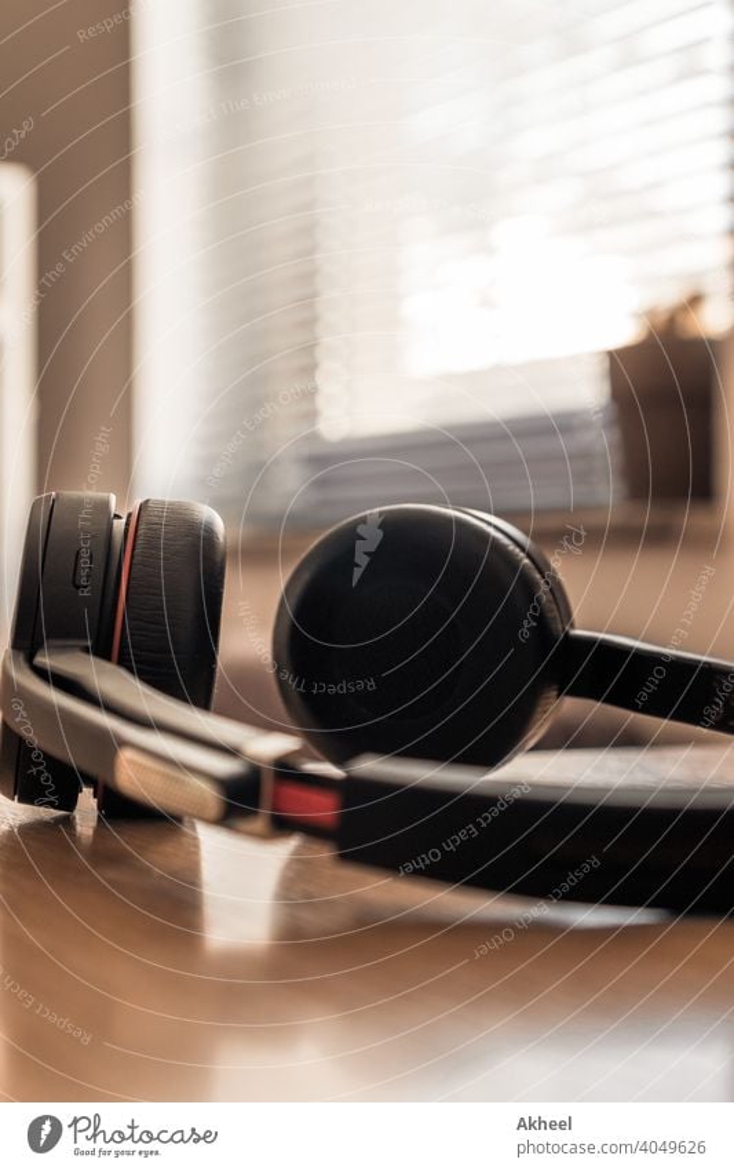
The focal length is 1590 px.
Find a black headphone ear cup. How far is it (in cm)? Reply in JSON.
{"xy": [171, 607], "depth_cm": 34.3}
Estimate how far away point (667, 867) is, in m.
0.302
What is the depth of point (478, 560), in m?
0.336
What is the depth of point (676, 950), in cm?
29.4
